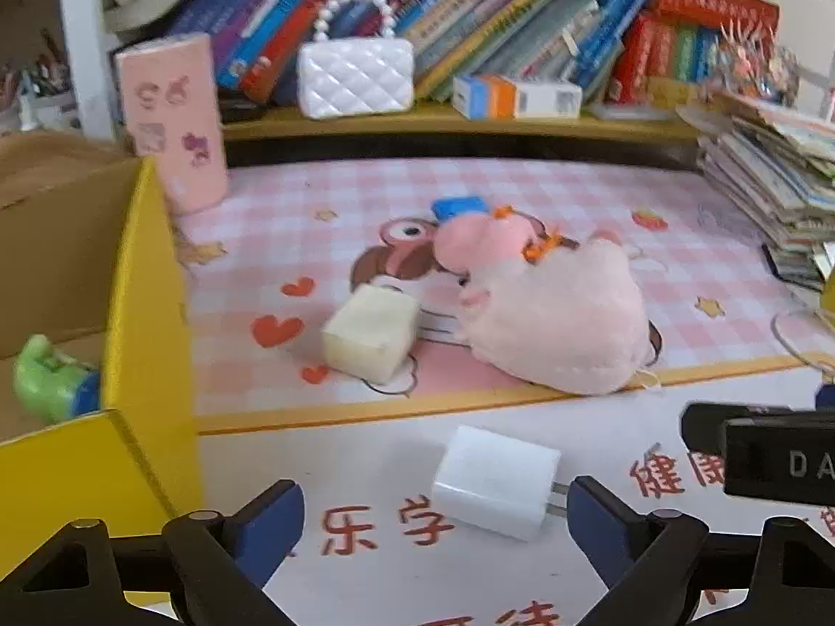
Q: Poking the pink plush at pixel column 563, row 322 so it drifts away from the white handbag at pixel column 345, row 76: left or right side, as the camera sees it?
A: left
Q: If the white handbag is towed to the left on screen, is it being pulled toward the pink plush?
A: no
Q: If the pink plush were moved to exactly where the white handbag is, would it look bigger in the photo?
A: no
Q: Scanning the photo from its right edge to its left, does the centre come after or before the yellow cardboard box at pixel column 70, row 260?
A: before
